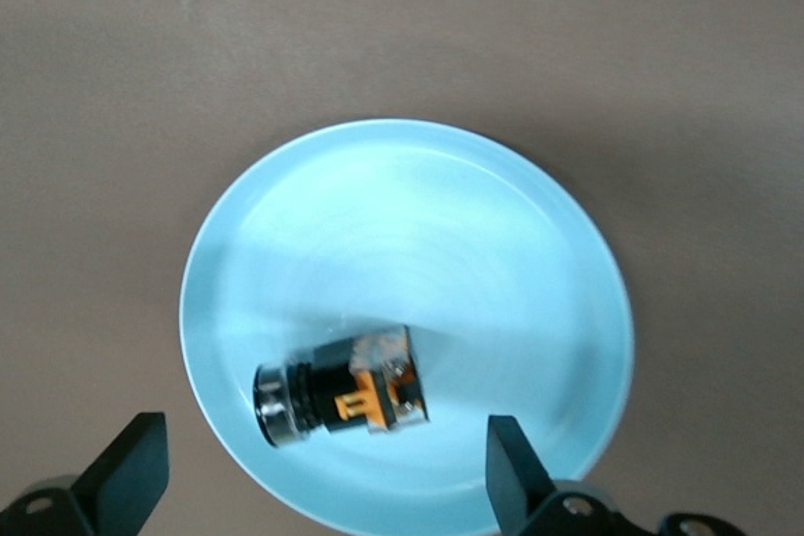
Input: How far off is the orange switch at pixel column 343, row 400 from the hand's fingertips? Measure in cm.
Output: ~4.4 cm
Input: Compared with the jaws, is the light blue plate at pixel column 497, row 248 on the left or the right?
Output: Right
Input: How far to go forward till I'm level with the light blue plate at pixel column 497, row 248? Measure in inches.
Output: ~2.2 in
